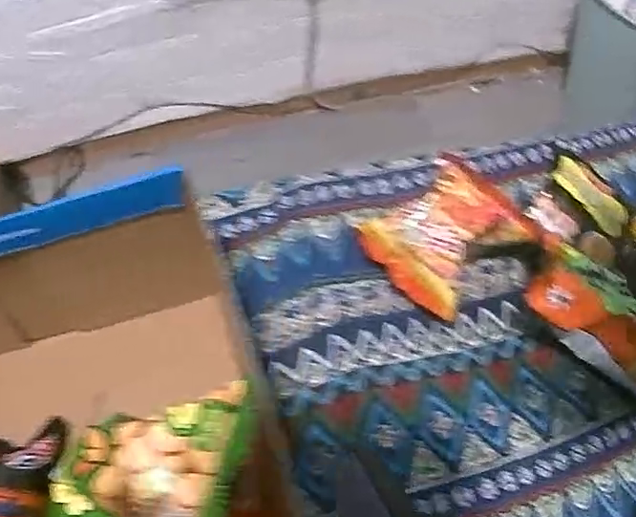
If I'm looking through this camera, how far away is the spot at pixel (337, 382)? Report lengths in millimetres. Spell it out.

three hundred seventeen millimetres

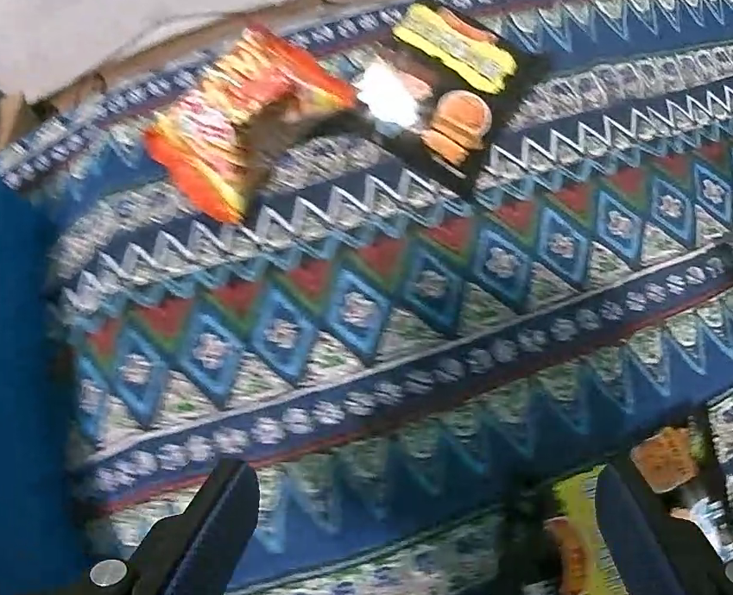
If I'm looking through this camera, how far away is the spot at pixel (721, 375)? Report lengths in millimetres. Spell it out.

two hundred twenty-one millimetres

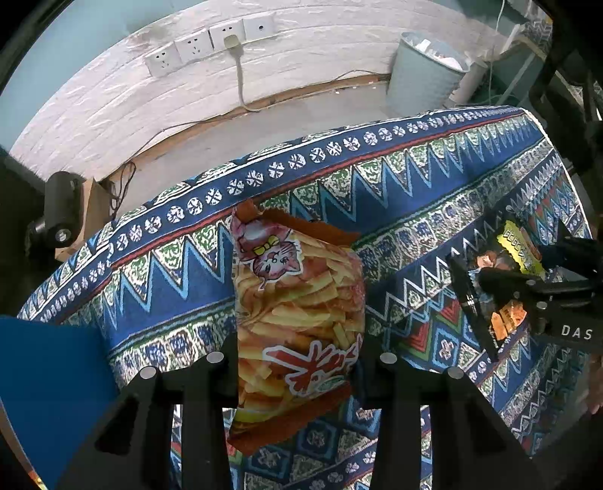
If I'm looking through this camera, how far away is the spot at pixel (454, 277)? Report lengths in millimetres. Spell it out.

one hundred forty-eight millimetres

